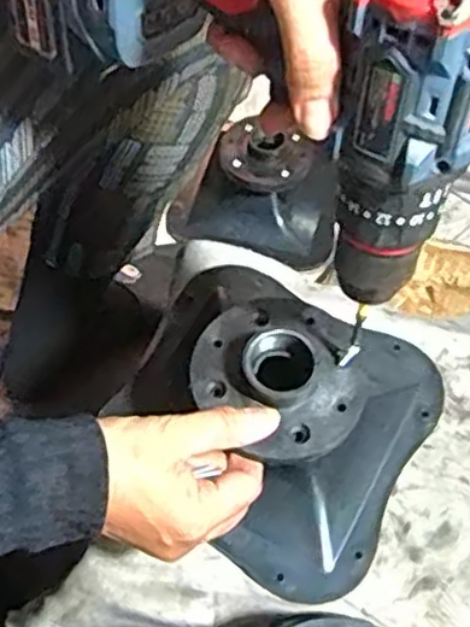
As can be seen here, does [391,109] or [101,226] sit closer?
[391,109]

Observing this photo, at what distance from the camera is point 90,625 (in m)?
0.45

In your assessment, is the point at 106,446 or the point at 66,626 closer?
the point at 106,446

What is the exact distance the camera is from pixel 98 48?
383 millimetres

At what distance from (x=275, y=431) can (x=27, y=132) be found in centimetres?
24.7

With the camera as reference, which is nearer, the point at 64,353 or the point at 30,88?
the point at 30,88

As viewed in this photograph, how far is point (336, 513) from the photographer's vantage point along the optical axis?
45.6 centimetres

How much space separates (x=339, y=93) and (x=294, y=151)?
517mm

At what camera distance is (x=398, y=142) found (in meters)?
0.31

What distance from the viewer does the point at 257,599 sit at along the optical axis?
442 mm

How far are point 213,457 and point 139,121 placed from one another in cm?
24.7

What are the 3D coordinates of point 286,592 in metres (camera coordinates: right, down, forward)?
(0.030, 0.161, 0.445)

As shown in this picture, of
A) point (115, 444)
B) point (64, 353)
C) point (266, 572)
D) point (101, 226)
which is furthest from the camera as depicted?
point (64, 353)

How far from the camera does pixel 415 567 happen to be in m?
0.46

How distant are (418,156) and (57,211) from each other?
35.8cm

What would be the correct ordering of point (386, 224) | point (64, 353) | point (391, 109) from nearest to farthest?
point (391, 109) < point (386, 224) < point (64, 353)

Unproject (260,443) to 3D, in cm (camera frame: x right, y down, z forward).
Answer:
(1.4, 6.9, 41.6)

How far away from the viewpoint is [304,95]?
321 mm

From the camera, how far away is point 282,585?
0.45 m

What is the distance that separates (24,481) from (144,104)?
0.920 feet

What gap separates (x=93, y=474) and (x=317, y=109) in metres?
0.20

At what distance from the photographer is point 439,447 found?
0.50m

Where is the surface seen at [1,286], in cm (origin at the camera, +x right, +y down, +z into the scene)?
(-25.1, -2.9, 83.4)
